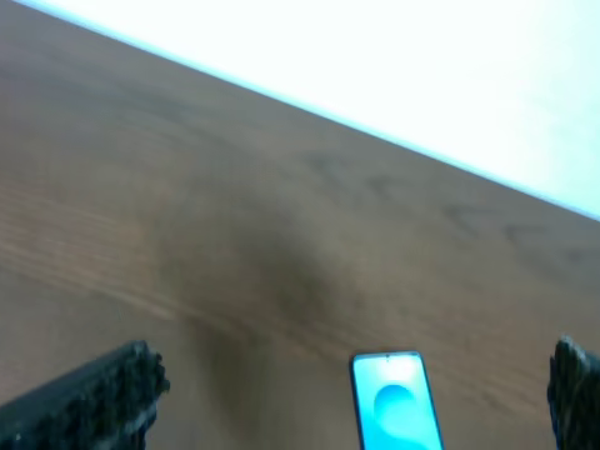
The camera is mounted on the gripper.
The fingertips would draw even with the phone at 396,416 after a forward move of 178 millimeters.
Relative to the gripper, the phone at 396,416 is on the right.
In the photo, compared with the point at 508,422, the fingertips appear higher.
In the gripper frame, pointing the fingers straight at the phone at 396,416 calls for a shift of 33 millimeters to the right and 239 millimeters down.
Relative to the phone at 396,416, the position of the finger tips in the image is higher.
